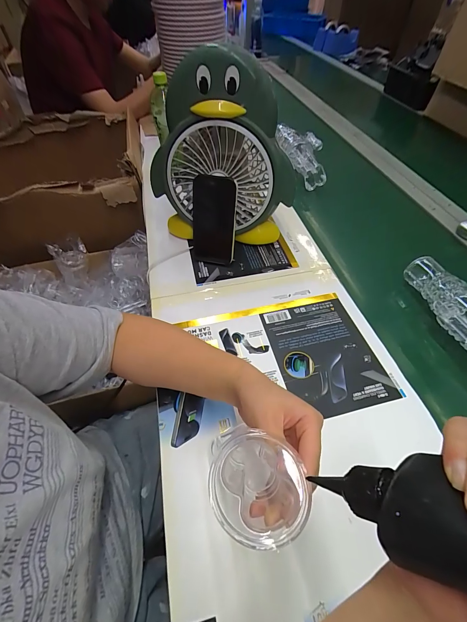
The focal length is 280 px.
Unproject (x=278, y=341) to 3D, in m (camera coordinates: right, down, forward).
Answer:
(0.070, 0.047, 0.436)

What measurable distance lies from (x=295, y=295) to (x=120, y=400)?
39.6 centimetres

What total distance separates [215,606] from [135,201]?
77.9 cm

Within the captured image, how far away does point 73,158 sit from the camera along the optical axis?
1.033 m

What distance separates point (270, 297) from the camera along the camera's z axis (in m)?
0.486

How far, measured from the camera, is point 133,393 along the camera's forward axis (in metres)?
0.567

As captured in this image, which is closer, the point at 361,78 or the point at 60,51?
the point at 60,51

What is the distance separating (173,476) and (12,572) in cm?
15.2

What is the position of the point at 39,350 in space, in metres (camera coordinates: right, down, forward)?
(-0.193, 0.039, 0.282)

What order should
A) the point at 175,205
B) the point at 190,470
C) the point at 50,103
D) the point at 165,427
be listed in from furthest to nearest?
the point at 50,103, the point at 175,205, the point at 165,427, the point at 190,470

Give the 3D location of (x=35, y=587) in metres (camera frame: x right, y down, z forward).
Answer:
(-0.141, 0.196, 0.201)

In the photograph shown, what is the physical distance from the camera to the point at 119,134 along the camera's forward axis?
1.017 m

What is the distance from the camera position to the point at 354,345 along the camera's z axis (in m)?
0.426

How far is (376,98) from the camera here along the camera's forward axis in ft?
3.660

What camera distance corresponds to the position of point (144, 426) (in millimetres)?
496

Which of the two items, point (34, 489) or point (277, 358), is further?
point (277, 358)

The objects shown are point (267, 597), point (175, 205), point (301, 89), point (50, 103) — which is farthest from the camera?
point (301, 89)

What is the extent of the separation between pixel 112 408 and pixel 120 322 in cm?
27.1

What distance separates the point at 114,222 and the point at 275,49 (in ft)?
5.990

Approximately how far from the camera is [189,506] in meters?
0.304

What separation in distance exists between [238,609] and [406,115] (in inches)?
57.04

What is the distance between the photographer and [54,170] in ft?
3.399

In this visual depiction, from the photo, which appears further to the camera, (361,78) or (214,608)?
(361,78)
